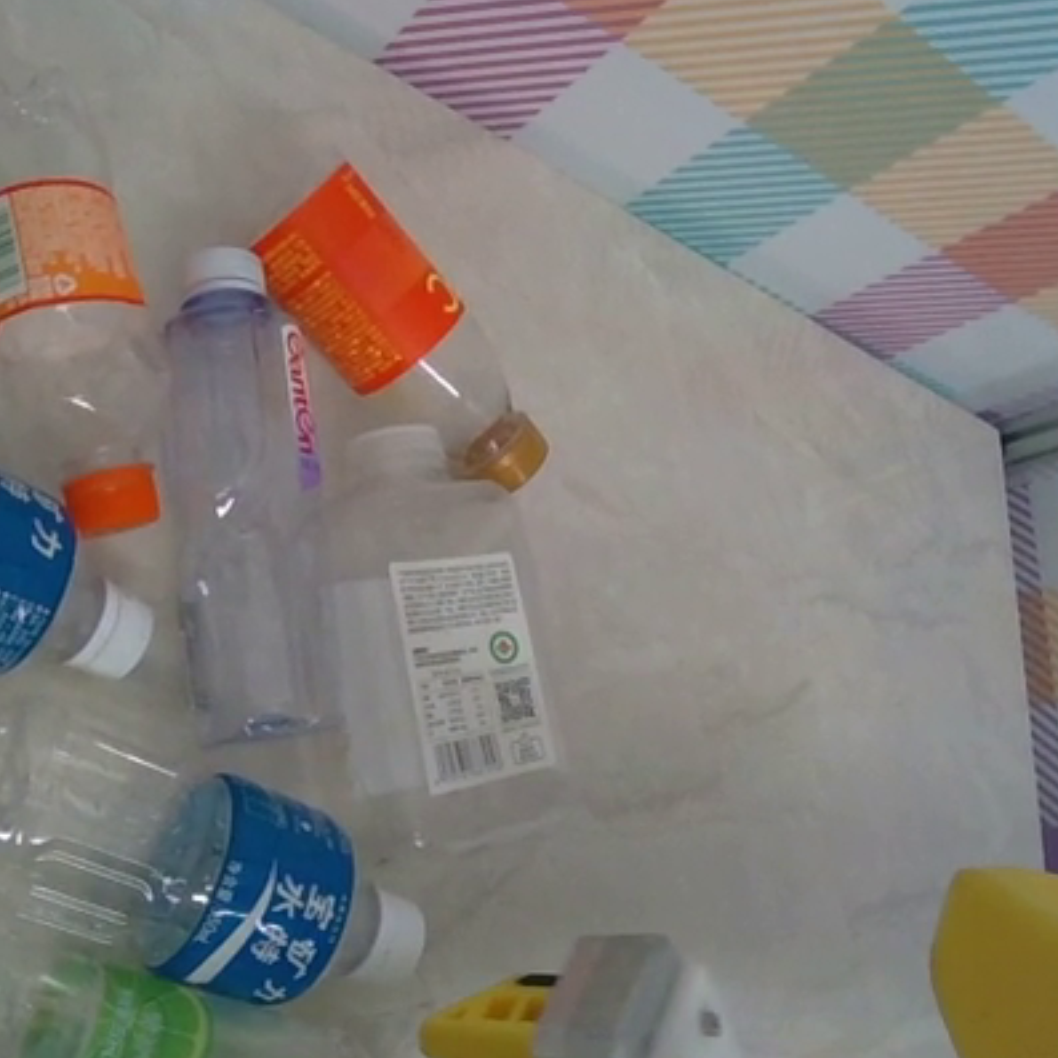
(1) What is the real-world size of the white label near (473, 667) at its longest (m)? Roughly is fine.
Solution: Around 0.08 meters.
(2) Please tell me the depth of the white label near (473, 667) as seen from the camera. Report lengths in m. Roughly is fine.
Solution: Around 0.39 meters.
